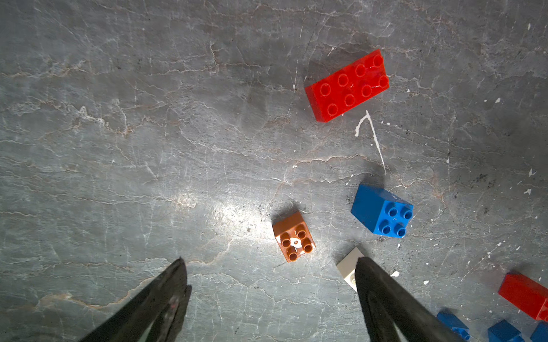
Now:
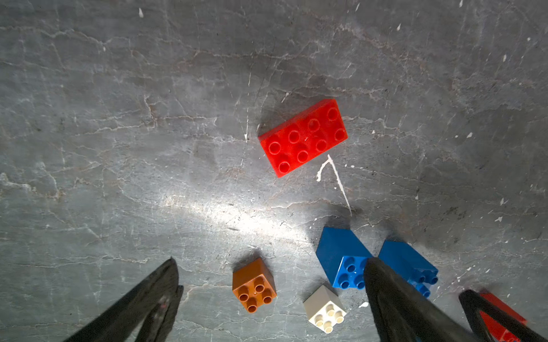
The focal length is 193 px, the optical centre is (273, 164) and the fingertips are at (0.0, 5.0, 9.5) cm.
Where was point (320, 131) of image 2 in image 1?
[366, 77]
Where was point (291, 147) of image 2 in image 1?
[340, 90]
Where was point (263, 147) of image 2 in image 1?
[310, 95]
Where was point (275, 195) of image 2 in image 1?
[316, 148]
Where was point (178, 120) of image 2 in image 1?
[236, 67]
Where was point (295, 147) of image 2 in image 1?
[343, 90]
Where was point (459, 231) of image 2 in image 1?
[489, 201]
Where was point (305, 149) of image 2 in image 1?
[352, 93]
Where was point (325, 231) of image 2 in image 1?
[360, 189]
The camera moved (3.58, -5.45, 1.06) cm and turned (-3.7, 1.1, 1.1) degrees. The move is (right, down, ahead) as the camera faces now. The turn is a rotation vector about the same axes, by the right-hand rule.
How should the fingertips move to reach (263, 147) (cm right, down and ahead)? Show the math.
Match in image 1: (310, 95)
Lens distortion: small
Corrected for the turn = (310, 95) rotated by (3.7, -1.1, -1.1) degrees = (306, 80)
Disparity in y = 80 - 147 = -67 px
Pixels from centre = 80 - 164 = -84 px
Depth = (focal length × move down - pixels from centre × move ahead) / disparity = (193 × (-5.45) - (-84) × 1.06) / (-67) = (-1051.85 - (-89.04)) / (-67) = -962.81 / (-67) = 14.4 cm
Right of the camera = (x - centre x) × depth / focal length = (263 - 273) × 14.4 / 193 = -0.7 cm
Down from the camera = (y - centre y) × depth / focal length = (147 - 164) × 14.4 / 193 = -1.3 cm
From the fingertips = (right, down, depth) - fingertips = (-0.7, -1.3, 14.4) - (0.0, 5.0, 9.5) = (-0.7, -6.3, 4.9) cm
Would closing now pinch that exact spot? no
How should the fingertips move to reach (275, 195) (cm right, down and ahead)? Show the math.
Match in image 1: (316, 148)
Lens distortion: small
Corrected for the turn = (316, 148) rotated by (3.7, -1.1, -1.1) degrees = (312, 135)
Disparity in y = 135 - 195 = -60 px
Pixels from centre = 135 - 164 = -29 px
Depth = (focal length × move down - pixels from centre × move ahead) / disparity = (193 × (-5.45) - (-29) × 1.06) / (-60) = (-1051.85 - (-30.74)) / (-60) = -1021.11 / (-60) = 17.0 cm
Right of the camera = (x - centre x) × depth / focal length = (275 - 273) × 17.0 / 193 = 0.2 cm
Down from the camera = (y - centre y) × depth / focal length = (195 - 164) × 17.0 / 193 = 2.7 cm
From the fingertips = (right, down, depth) - fingertips = (0.2, 2.7, 17.0) - (0.0, 5.0, 9.5) = (0.2, -2.3, 7.5) cm
Would closing now pinch that exact spot? no
